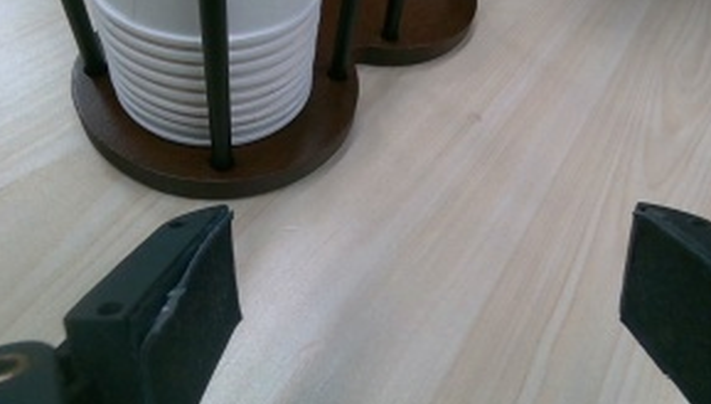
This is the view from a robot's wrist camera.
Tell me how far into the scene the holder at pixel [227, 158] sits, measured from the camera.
180 millimeters.

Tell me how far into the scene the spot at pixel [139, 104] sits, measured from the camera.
181 millimeters.

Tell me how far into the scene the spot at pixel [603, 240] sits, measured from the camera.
204 millimeters.

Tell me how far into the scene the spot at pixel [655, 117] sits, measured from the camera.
253 millimeters.

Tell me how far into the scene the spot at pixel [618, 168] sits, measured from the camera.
229 millimeters.

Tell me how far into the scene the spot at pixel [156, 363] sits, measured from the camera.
68 millimeters.

